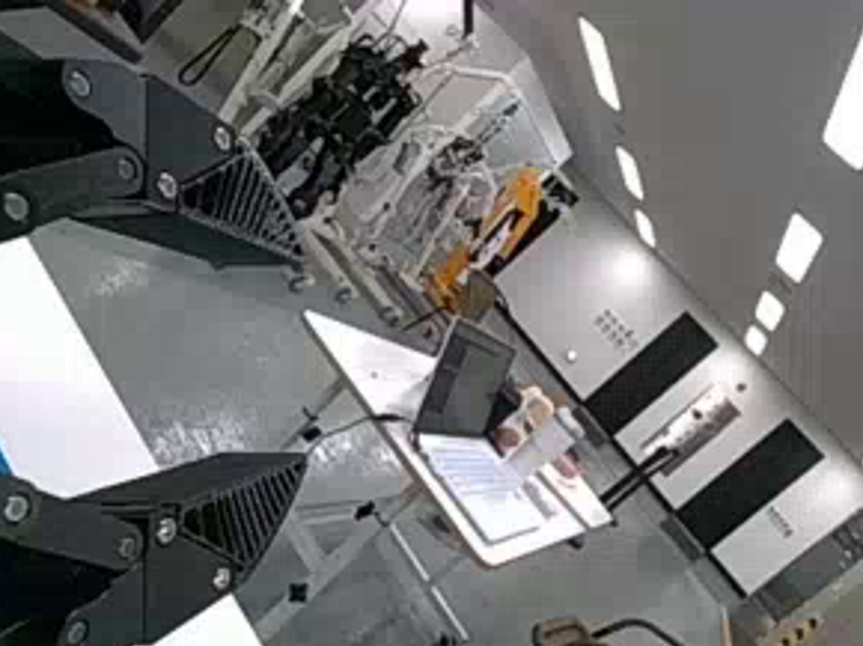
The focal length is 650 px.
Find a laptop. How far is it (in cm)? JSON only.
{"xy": [471, 364], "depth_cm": 130.9}
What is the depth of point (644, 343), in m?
8.941
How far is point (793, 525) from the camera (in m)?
9.144
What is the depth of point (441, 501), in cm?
107.2
